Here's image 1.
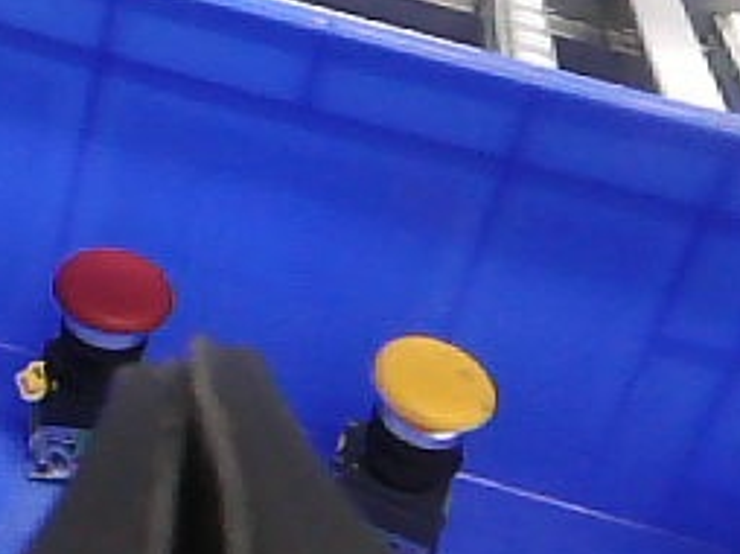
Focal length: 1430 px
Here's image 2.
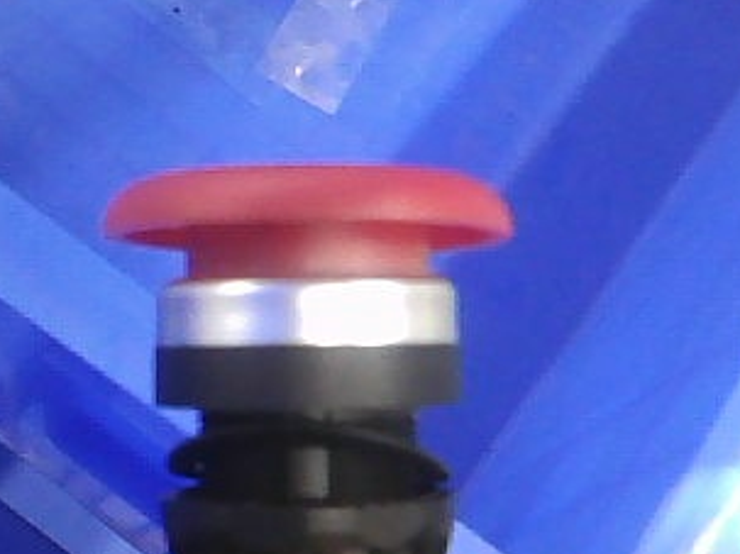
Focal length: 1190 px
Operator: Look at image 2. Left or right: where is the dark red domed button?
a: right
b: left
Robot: b
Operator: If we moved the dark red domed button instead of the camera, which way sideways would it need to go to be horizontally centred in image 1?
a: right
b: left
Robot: a
